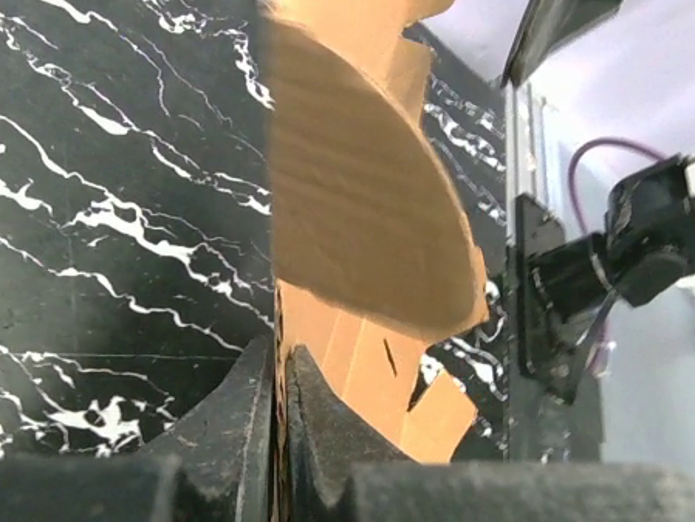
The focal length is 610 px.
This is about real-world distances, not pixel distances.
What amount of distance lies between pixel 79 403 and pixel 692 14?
2.298 feet

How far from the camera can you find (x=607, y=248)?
0.504 m

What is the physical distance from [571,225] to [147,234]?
0.501 metres

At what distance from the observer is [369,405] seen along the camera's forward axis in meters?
0.342

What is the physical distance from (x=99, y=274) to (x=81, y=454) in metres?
0.084

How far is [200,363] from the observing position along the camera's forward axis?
0.980ft

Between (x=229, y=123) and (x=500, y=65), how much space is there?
0.439 metres

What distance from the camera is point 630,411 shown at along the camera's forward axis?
1.955 ft

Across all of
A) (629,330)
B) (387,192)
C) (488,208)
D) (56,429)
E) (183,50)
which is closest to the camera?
(387,192)

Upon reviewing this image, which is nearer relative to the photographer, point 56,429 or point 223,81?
point 56,429

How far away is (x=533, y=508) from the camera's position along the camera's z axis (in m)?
0.032

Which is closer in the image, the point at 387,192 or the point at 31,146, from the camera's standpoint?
the point at 387,192

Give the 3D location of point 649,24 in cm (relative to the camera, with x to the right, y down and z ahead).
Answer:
(31.6, -24.9, 67.6)

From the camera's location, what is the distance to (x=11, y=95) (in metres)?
0.286

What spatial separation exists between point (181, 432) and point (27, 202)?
0.228m

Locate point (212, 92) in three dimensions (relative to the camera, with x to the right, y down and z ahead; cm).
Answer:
(-8.6, -10.7, 38.4)

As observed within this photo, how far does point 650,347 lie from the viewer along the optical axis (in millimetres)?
688

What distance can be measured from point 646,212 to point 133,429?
1.295 ft

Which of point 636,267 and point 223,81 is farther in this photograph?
point 636,267

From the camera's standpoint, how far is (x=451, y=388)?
1.370 feet

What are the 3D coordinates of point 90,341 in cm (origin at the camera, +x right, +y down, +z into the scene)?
(-11.7, 3.6, 26.4)

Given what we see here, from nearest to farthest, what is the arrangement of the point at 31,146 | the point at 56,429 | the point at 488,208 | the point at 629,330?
the point at 56,429
the point at 31,146
the point at 488,208
the point at 629,330

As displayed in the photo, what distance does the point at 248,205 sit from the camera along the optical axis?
365 millimetres
